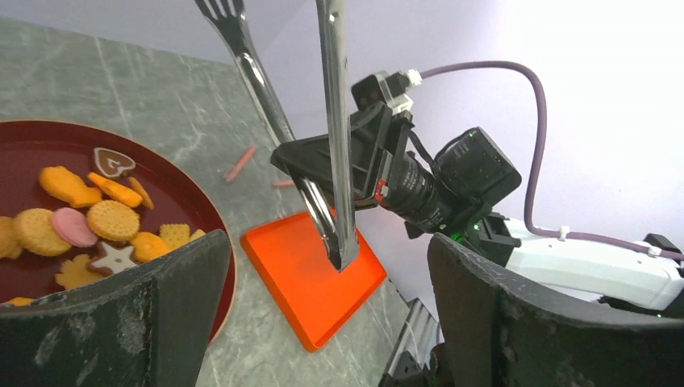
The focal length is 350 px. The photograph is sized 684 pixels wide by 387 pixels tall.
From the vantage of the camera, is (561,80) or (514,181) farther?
(561,80)

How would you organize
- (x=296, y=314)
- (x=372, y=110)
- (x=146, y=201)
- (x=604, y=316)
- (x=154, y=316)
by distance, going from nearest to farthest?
(x=604, y=316) < (x=154, y=316) < (x=372, y=110) < (x=146, y=201) < (x=296, y=314)

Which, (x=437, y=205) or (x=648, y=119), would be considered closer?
(x=437, y=205)

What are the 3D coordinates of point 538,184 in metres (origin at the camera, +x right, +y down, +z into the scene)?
(0.388, -0.023, 0.681)

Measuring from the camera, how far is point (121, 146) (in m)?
0.432

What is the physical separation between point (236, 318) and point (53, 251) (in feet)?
0.681

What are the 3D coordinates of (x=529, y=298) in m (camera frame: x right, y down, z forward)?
(0.042, 0.023, 0.078)

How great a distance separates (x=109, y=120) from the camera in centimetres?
46.4

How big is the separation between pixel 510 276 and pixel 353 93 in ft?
1.065

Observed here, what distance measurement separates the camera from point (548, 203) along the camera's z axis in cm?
68.0

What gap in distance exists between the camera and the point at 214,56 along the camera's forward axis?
0.757 meters

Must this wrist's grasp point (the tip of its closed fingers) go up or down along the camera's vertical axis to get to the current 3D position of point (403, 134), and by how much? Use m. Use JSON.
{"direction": "up", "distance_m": 0.074}

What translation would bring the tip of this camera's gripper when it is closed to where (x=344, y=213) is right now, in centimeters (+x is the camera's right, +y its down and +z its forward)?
(0.9, -0.5, 10.7)

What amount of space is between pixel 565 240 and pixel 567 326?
38.4 cm

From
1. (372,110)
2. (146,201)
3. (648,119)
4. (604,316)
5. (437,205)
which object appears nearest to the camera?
(604,316)

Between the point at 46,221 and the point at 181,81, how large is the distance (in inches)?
15.59

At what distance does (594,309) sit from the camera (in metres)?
0.071

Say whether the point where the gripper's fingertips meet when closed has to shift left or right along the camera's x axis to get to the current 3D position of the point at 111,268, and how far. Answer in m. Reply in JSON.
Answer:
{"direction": "left", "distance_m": 0.212}

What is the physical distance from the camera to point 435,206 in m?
0.352

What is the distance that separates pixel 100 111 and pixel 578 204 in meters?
0.814

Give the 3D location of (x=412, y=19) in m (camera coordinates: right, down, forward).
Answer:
(0.148, -0.363, 0.714)

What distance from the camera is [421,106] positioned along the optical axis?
73.8 centimetres

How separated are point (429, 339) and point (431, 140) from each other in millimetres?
430

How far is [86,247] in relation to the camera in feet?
1.091

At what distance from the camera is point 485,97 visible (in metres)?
0.688

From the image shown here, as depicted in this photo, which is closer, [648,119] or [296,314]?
[296,314]

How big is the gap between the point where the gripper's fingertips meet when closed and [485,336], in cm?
7.7
